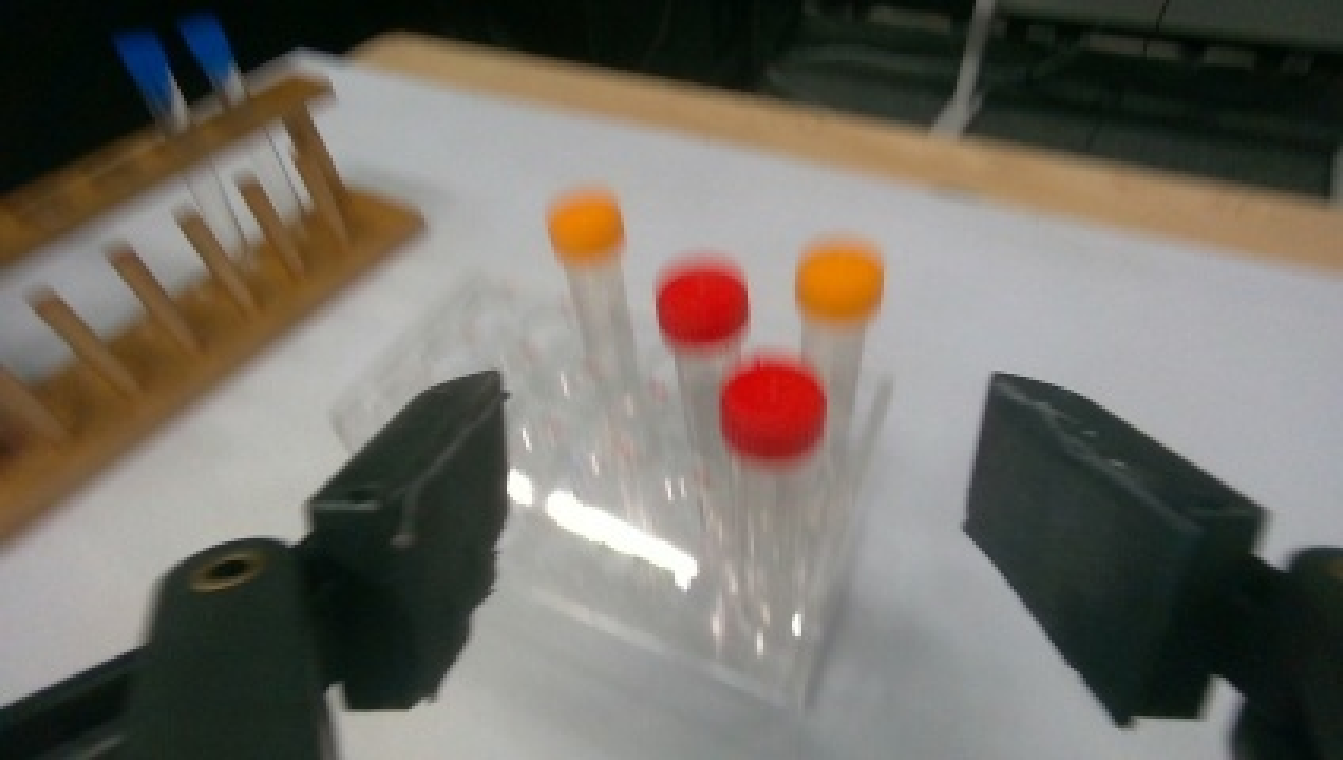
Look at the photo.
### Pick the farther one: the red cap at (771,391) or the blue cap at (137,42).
the blue cap

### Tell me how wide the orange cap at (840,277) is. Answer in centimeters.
roughly 2.0 cm

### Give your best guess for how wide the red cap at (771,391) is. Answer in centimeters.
roughly 1.9 cm

